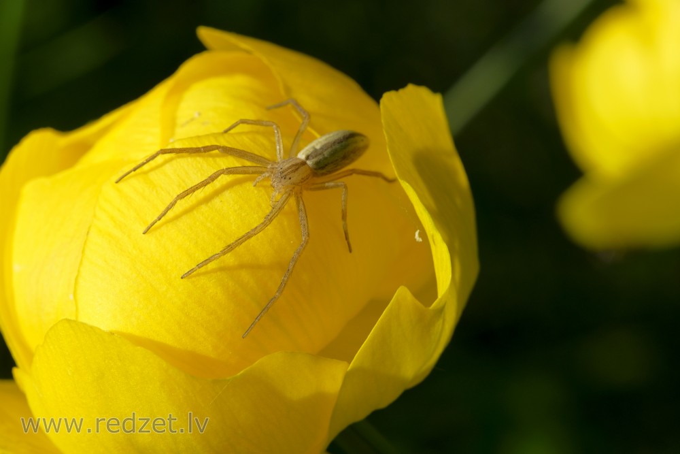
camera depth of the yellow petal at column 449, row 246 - 0.092 m
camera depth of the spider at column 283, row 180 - 0.102 m
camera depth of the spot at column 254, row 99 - 0.101 m
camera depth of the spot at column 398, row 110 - 0.095 m
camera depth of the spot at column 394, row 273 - 0.100 m
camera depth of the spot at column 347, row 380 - 0.086 m
